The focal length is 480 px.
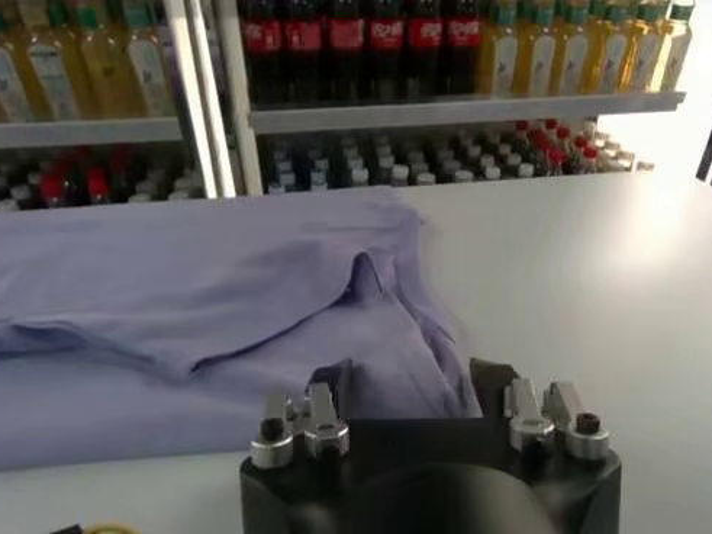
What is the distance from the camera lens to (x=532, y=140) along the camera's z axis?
3.540 feet

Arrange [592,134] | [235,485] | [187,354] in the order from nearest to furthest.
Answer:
1. [235,485]
2. [187,354]
3. [592,134]

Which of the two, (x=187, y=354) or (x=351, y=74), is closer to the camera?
(x=187, y=354)

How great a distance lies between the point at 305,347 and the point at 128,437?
0.084 metres

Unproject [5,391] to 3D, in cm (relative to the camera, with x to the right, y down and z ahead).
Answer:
(-15.7, 5.6, 22.8)

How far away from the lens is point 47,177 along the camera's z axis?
93.6cm

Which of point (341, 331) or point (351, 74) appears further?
point (351, 74)

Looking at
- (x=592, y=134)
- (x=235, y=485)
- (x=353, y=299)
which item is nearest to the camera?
(x=235, y=485)

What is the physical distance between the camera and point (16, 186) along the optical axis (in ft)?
3.356

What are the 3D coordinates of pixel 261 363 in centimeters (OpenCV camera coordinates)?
(-4.5, 4.7, 23.6)

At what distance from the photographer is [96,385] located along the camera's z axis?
0.229 meters

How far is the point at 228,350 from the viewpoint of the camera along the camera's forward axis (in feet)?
0.792

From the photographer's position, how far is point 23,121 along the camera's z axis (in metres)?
0.849

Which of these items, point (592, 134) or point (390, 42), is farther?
point (592, 134)

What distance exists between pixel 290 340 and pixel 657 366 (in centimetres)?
18.5

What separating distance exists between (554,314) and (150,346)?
21.5 cm

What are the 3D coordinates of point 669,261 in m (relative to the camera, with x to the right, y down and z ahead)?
(0.210, -0.003, 0.298)

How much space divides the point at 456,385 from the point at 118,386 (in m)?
0.155

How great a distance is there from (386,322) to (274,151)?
0.919 meters

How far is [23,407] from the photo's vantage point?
21.9cm

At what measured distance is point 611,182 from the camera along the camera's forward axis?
40.8 centimetres

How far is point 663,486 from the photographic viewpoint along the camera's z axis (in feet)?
0.555

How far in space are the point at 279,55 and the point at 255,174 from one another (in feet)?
0.692
